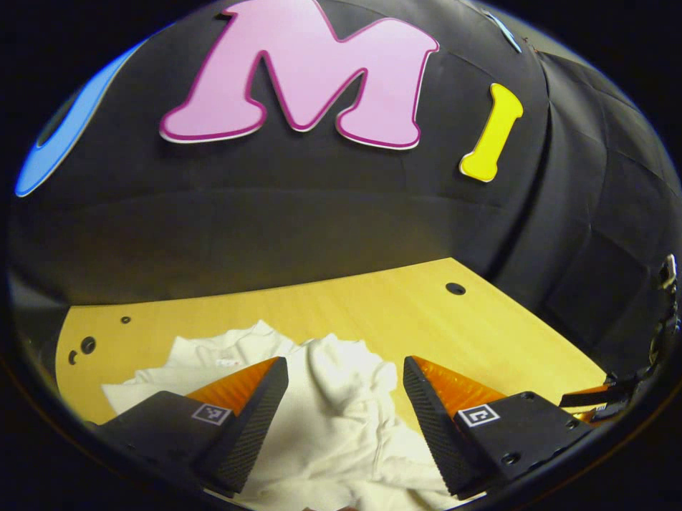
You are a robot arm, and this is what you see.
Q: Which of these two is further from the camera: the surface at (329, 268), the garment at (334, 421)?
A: The surface at (329, 268)
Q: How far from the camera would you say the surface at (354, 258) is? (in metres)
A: Approximately 0.461 metres
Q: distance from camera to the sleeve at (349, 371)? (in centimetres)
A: Approximately 29.9 centimetres
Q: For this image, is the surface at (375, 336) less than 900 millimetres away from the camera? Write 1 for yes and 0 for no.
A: 1
